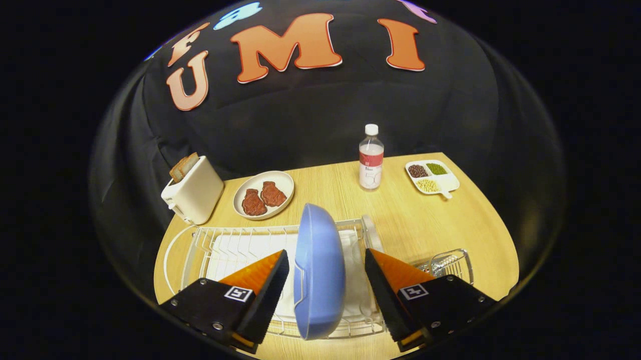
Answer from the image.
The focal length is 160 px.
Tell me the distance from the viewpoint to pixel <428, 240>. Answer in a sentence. Pixel <428, 240> appears at a camera distance of 27.6 centimetres.
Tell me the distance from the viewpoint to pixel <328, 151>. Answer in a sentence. Pixel <328, 151> appears at a camera distance of 59.2 centimetres.
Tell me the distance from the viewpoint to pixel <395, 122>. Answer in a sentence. Pixel <395, 122> appears at a camera distance of 50.2 centimetres.
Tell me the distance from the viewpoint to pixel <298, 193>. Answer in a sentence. Pixel <298, 193> appears at a camera distance of 46.1 centimetres.
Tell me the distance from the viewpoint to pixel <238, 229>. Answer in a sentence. Pixel <238, 229> appears at a camera distance of 29.1 centimetres.
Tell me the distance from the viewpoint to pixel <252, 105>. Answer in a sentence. Pixel <252, 105> appears at a camera distance of 45.4 centimetres.
